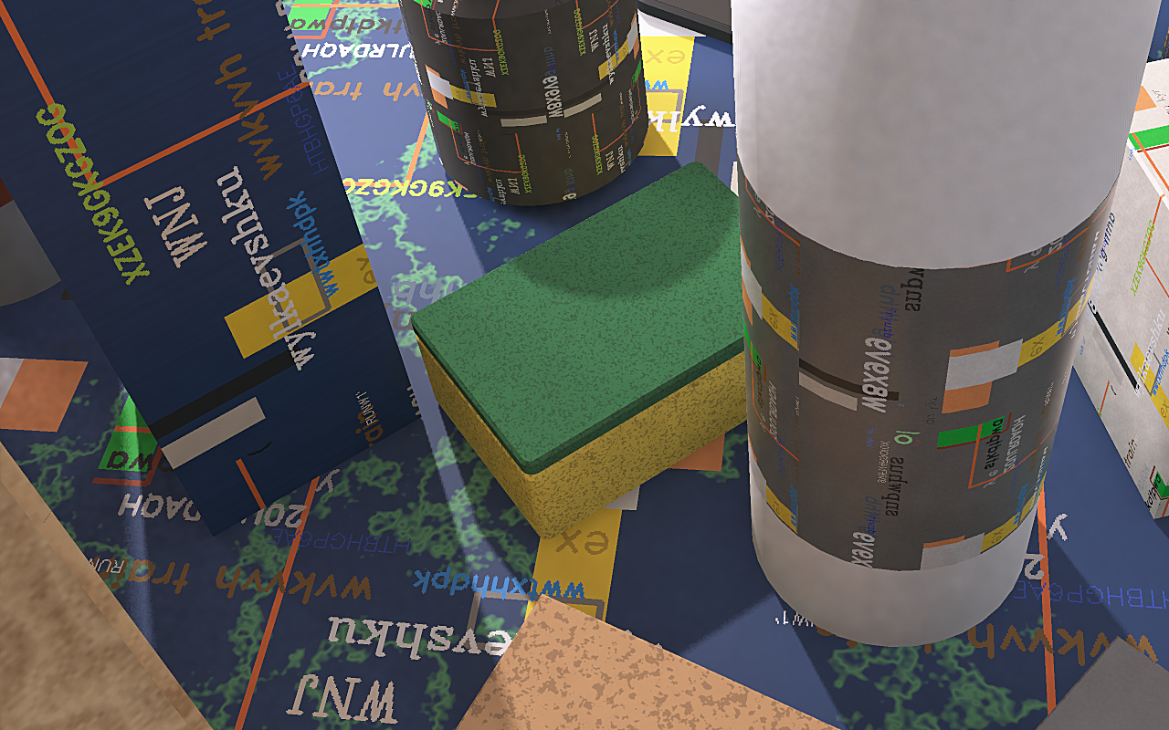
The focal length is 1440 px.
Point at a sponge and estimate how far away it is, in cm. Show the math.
Position in the image: (598, 349)
Edge pixels: (553, 237), (676, 462)
Size in pixels = sqrt((676 - 553)**2 + (462 - 237)**2) = 256 px
Actual size ~ 7.7 cm
Distance = focal length * actual size / size in pixels = 1440 * 7.7 / 256 = 43.3 cm
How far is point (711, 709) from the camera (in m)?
0.341
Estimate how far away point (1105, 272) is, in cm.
39.4
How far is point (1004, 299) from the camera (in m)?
0.276
